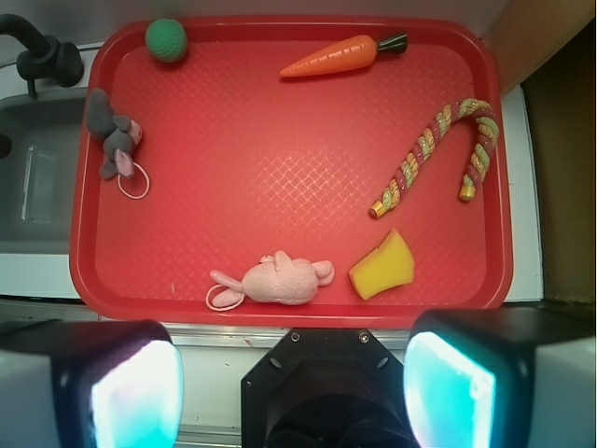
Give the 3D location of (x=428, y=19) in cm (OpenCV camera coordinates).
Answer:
(15.6, -22.5, 31.2)

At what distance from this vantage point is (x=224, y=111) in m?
0.324

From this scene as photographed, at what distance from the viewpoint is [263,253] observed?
12.15 inches

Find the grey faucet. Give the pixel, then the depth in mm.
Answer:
(38, 51), 295 mm

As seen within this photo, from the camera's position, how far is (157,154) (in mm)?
322

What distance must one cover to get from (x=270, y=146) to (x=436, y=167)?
173 millimetres

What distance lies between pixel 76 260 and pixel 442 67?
1.437 ft

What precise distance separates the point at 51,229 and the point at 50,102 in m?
0.153

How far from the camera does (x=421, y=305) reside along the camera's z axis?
30.2cm

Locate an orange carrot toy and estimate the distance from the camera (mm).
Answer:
[341, 59], 307 mm

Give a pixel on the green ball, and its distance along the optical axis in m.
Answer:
[165,40], 0.310 m

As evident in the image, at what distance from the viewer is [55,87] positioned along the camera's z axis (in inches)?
13.52

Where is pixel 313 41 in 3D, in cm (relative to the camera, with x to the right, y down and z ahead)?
(3.3, -20.4, 32.8)

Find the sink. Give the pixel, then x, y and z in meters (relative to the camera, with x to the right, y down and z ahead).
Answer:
[38,186], at (-0.284, -0.049, 0.337)

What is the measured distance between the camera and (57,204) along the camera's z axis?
0.335m

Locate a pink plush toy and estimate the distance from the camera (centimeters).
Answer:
(279,280), 27.5 centimeters

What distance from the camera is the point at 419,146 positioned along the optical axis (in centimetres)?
30.5

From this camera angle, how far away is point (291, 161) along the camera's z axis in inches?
12.50

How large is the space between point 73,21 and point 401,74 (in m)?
0.374

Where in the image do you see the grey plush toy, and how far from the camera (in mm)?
(115, 135), 298 mm
